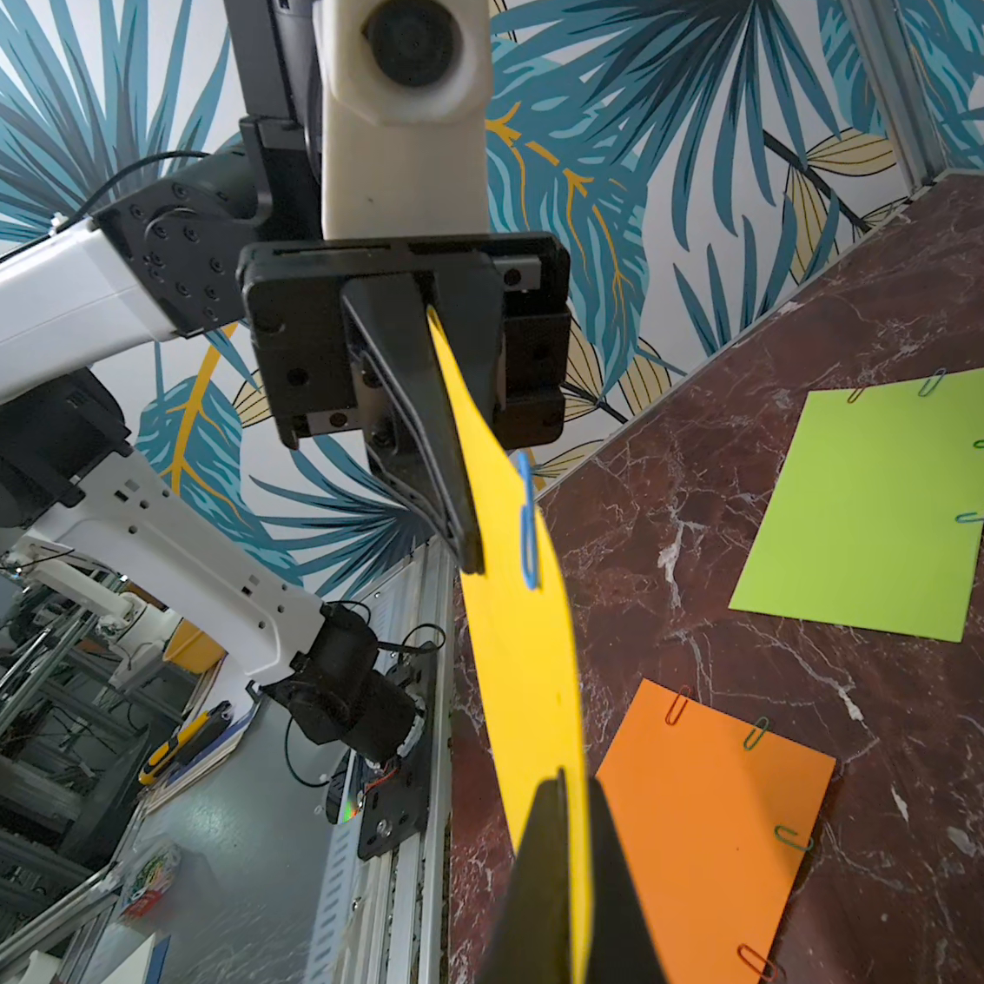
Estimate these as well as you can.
Input: The lime green document doesn't move. Which way, right or left, does the blue paperclip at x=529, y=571 need to travel in the image to reach it?
Output: Right.
Input: Quick one: is the blue paperclip closer to the lens than the lime green document, or farther?
Output: Closer.
